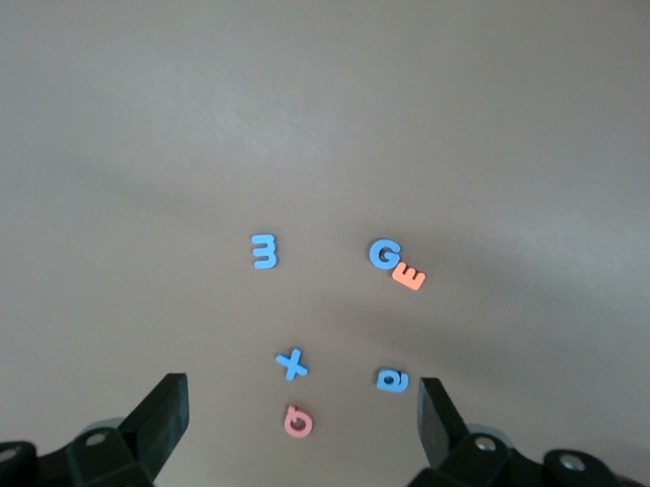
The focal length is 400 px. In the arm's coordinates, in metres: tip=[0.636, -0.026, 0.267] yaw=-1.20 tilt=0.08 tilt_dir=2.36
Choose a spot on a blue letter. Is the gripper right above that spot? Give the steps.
Blue letter: pixel (384, 261)
Going straight down, the gripper lands at: (336, 275)
Gap right in the picture: about 0.051 m
Gap up in the picture: about 0.016 m
Picture right, in the arm's axes = (cos(yaw), sin(yaw)) = (cos(-1.20), sin(-1.20)) = (0.362, -0.932)
Picture up, in the arm's axes = (-sin(yaw), cos(yaw)) = (0.932, 0.362)
Move = gap right * picture right + gap up * picture up = 0.051 * (0.362, -0.932) + 0.016 * (0.932, 0.362) = (0.033, -0.042) m
Goal = tip + move = (0.636, -0.026) + (0.033, -0.042) = (0.669, -0.068) m
Length of the move = sqrt(0.033^2 + (-0.042)^2) = 0.053 m
Lined up (within 0.02 m)? 0.053 >= 0.02, so no
